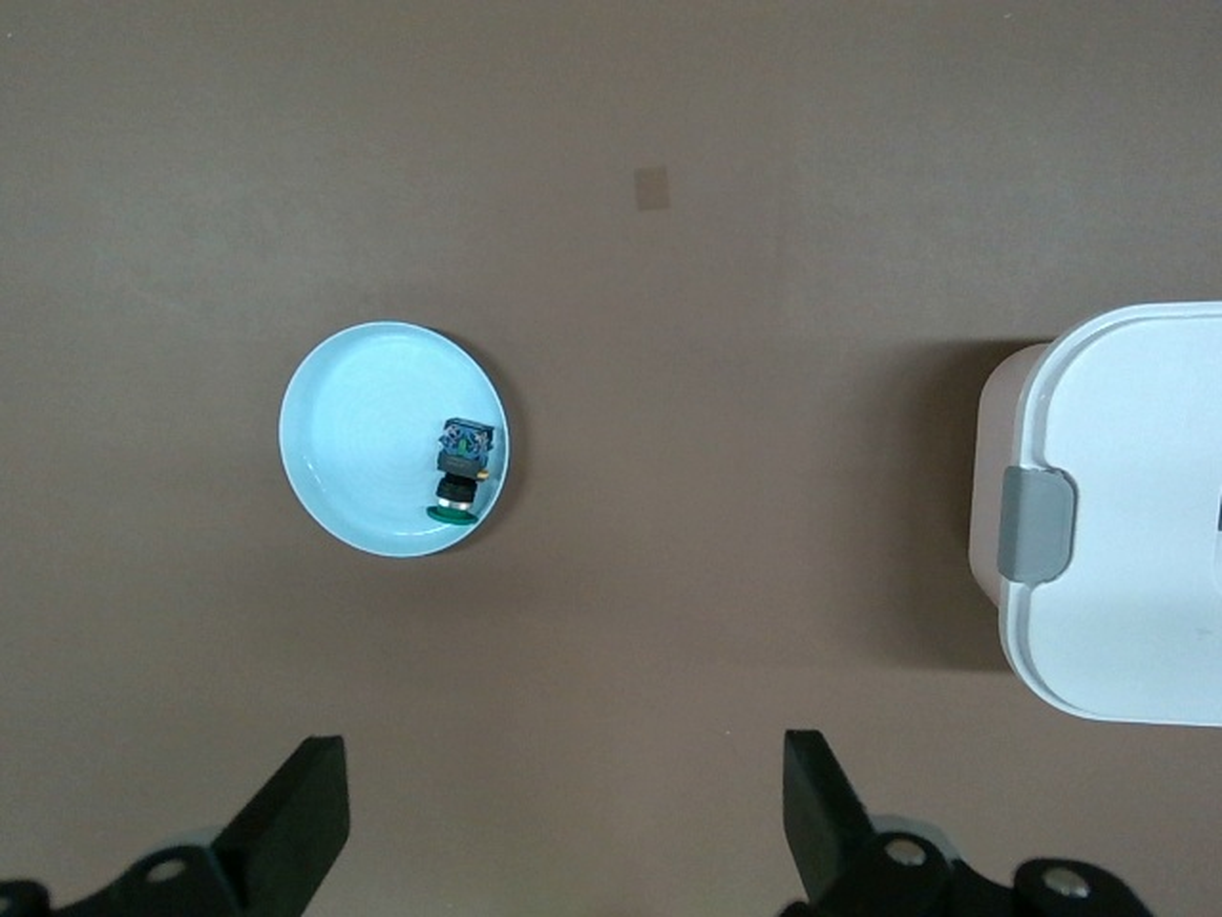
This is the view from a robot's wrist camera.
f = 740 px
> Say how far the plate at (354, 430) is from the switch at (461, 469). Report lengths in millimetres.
It's about 105 mm.
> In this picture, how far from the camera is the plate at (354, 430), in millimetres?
595 mm.
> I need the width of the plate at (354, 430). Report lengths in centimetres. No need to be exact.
That'd be about 19 cm.
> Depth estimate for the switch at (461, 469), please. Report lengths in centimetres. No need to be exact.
The depth is 56 cm.
